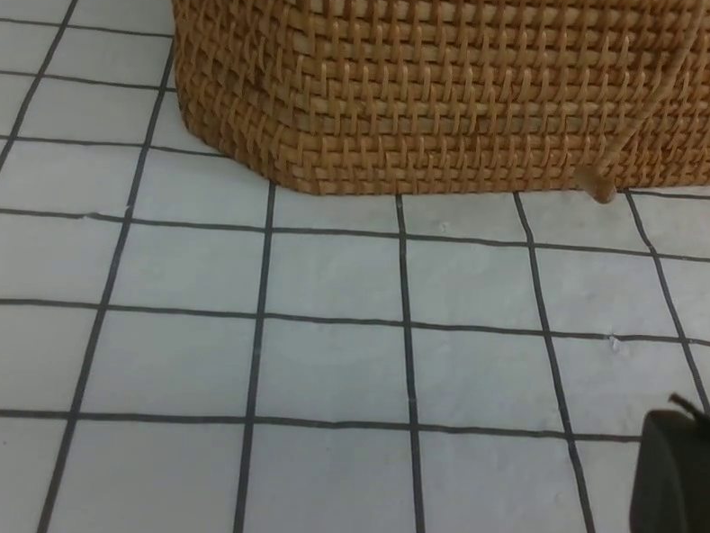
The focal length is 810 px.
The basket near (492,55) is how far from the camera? Roughly 276 millimetres.
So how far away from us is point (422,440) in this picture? Roughly 242 millimetres.
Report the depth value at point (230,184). Roughly 311 millimetres.
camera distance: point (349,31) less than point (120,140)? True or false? True.
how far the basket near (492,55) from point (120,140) Roughly 147 millimetres.
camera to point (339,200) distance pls Roughly 311 millimetres.
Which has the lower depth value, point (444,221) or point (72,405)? Point (72,405).
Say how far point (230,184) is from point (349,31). Roughly 80 millimetres.
